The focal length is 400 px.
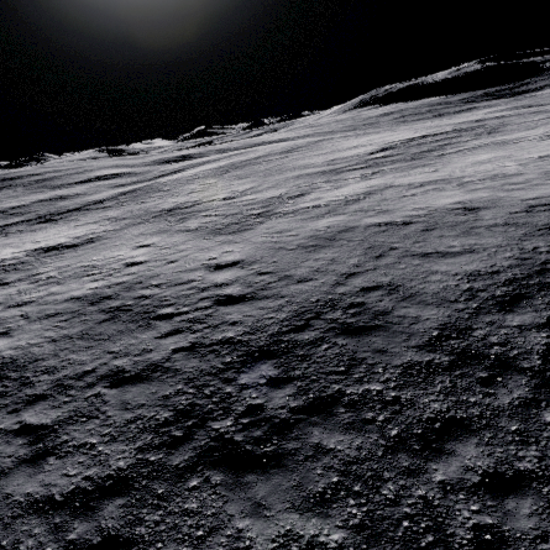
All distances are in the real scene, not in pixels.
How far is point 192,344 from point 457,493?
674 cm

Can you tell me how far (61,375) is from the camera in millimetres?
10208

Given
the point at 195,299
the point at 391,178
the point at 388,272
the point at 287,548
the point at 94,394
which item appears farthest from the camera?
the point at 391,178

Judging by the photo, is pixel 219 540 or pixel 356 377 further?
pixel 356 377

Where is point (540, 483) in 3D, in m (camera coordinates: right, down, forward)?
(3.61, 2.88, 5.96)

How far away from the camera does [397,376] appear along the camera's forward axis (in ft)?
26.8

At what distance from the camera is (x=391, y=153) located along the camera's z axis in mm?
31083

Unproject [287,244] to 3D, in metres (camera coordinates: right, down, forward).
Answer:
(0.41, -1.24, 15.85)

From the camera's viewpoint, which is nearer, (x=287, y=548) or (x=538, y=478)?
(x=287, y=548)

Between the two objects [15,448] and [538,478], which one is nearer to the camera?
[538,478]

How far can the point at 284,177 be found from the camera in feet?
102

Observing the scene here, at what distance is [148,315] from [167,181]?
37399mm

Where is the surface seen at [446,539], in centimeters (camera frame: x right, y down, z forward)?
(220, 346, 552)

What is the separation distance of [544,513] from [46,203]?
196ft

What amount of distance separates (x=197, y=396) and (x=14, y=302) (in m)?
12.8

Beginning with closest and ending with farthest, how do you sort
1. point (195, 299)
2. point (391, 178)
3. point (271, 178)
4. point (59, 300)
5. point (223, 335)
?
point (223, 335), point (195, 299), point (59, 300), point (391, 178), point (271, 178)

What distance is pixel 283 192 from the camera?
25560 millimetres

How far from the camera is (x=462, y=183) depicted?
18.2 meters

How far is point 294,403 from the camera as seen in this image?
799cm

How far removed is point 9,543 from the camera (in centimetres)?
613

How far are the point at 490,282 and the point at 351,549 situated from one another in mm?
7274

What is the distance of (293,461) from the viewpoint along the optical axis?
22.5ft

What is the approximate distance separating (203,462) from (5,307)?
46.0ft
